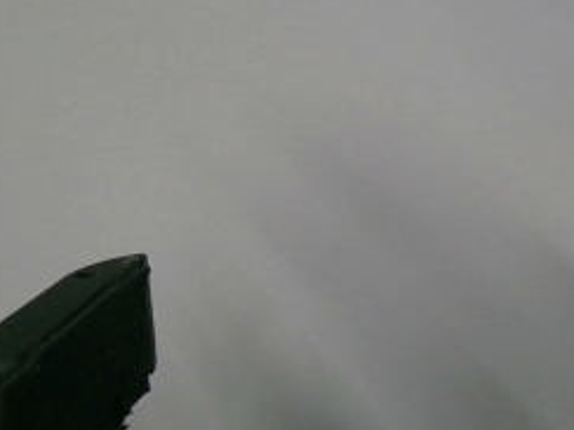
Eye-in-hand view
Operator: Depth to the spot at pixel (321, 250), please. Answer in a sentence.
Robot: I'd say 0.148 m.
Operator: I want to know how far the spot at pixel (276, 99) is from the camera. Tell me briefly.
Robot: Roughly 0.183 m.
Operator: distance camera the spot at pixel (208, 144)
Answer in a sentence.
Robot: The depth is 0.176 m.
